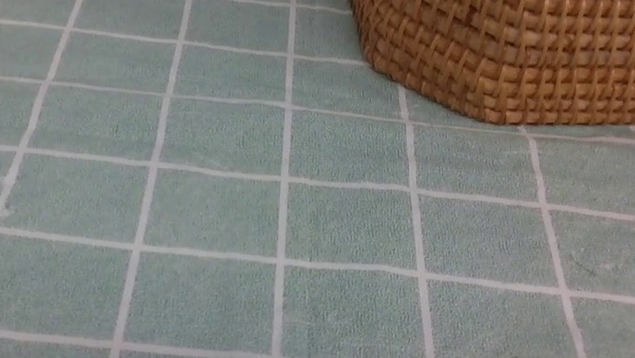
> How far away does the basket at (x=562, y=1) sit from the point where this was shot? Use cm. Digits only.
31.1
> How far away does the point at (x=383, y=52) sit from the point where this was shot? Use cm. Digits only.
35.5
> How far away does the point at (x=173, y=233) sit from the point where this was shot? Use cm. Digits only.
27.6
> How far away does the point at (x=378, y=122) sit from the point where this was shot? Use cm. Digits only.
33.9
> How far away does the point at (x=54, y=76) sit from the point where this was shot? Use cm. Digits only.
32.9
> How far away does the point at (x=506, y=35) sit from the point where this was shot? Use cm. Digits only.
32.0
